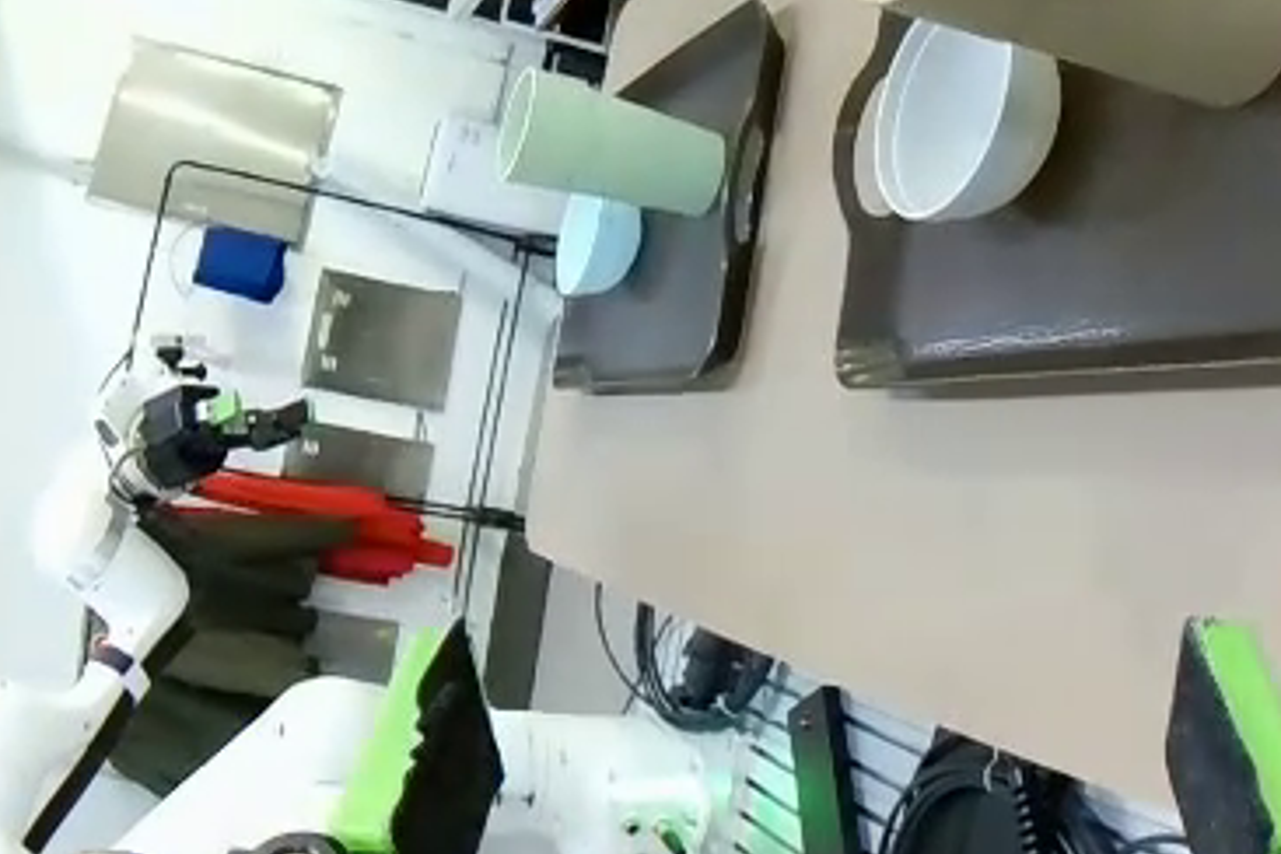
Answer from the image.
Operator: Let me know whether the pale green cup exceeds 100mm in width. Yes or no?
Robot: no
Operator: Give me the longest visible dimension of the pale green cup. Use millimetres. A rough figure will do.
Robot: approximately 167mm
Operator: Guess how far the white bowl at column 596, row 253 is from the lens. Use millimetres. A rough figure will do.
Robot: approximately 1039mm
Operator: How far off is the pale green cup from whoever took this picture (millimetres)? A rough figure will do.
Robot: approximately 879mm
